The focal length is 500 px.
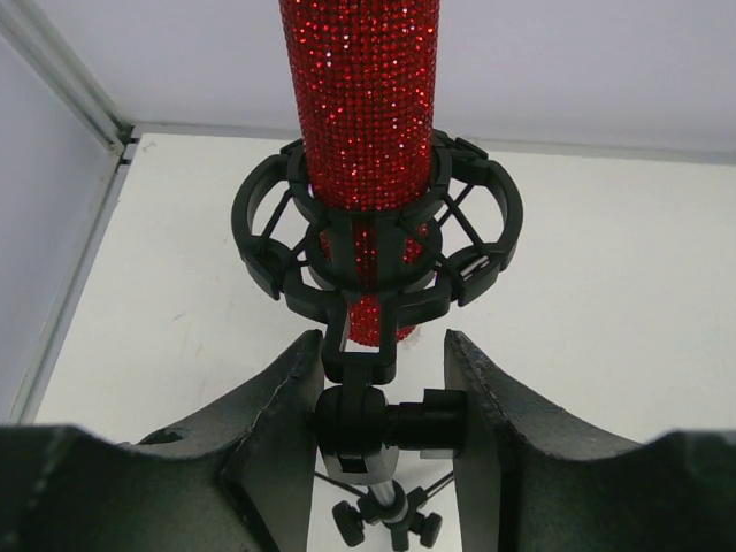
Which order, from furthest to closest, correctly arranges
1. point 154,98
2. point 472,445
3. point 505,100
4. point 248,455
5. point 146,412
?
point 154,98 > point 505,100 > point 146,412 > point 472,445 > point 248,455

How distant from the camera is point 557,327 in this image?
0.435 m

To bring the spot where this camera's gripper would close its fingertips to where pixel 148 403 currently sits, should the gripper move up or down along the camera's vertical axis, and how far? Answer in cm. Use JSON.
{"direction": "down", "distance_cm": 9.4}

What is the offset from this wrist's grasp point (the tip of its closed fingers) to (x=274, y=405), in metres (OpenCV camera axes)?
(-0.023, 0.003, -0.060)

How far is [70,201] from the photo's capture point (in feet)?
1.868

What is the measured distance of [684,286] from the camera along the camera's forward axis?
0.435 m

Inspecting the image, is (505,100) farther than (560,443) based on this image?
Yes

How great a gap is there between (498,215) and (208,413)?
439 millimetres

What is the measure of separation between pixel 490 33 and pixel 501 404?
0.420 m

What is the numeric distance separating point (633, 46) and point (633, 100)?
6.3 cm

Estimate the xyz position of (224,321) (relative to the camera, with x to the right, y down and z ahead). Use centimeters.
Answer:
(-13.4, 4.3, 47.8)

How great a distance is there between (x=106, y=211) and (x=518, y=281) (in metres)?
0.448

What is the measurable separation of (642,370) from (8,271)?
0.593m

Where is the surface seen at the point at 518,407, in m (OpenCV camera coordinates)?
(0.026, 0.023, 0.086)

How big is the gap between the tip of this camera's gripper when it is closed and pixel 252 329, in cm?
34.3

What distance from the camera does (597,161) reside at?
0.501 m

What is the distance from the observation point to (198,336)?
0.475 meters

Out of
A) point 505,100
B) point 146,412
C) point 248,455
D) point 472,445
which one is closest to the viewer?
point 248,455

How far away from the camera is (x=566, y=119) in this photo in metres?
0.497

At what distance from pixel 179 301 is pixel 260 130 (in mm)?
215

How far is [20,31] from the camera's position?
0.492 meters

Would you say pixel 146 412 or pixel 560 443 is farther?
pixel 146 412

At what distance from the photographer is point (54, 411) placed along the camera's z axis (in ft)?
1.517

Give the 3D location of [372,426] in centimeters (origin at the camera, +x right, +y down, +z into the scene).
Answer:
(0.1, 3.4, 11.4)

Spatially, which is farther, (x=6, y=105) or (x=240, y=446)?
(x=6, y=105)

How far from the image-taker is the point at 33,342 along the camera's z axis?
517mm

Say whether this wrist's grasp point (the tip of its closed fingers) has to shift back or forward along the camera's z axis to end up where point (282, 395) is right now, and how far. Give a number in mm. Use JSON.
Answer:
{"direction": "back", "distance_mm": 55}
